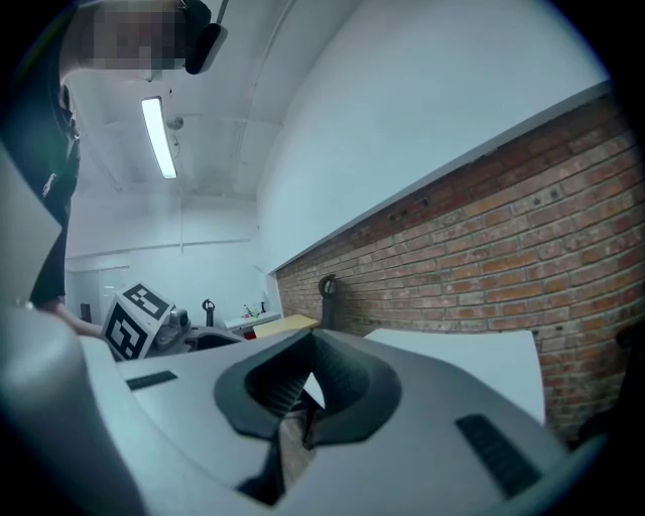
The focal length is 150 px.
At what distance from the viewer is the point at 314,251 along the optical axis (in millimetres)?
1458

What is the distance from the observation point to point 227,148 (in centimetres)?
169.3

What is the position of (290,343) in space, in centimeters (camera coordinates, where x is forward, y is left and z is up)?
(8.6, 1.9, -5.4)

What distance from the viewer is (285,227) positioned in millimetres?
1639

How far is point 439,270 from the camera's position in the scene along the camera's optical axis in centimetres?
58.4

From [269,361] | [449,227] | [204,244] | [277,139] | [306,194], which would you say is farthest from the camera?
[204,244]

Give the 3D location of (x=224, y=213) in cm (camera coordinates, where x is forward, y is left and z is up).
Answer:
(248.1, 178.9, 79.9)

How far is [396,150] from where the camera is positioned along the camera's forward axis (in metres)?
0.551

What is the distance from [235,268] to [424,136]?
8.961 feet

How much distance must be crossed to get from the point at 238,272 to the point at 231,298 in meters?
0.445

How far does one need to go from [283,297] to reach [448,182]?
95.59 inches

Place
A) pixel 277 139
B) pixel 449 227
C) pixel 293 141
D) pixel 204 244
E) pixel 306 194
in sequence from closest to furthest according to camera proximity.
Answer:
pixel 449 227, pixel 306 194, pixel 293 141, pixel 277 139, pixel 204 244

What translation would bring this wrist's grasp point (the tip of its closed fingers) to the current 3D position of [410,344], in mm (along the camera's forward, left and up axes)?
(486, -426, -358)

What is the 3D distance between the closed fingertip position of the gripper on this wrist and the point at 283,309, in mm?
2585

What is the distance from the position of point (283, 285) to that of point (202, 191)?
7.708 ft

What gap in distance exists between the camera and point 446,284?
0.557 meters

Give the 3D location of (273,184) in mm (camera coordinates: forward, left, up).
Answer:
(1908, 645, 972)

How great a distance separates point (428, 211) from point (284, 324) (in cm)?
162.1

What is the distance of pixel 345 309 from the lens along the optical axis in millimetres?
1158

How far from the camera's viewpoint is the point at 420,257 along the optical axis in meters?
0.658

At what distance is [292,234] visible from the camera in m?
1.509

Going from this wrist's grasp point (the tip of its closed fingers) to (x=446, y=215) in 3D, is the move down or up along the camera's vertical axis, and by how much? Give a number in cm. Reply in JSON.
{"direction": "up", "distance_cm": 23.1}

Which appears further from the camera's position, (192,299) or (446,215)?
(192,299)

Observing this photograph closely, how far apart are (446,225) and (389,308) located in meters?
0.546

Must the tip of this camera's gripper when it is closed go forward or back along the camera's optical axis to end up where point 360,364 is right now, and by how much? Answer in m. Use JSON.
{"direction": "back", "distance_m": 0.042}

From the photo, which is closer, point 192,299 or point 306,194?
point 306,194

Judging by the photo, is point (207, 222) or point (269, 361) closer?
point (269, 361)
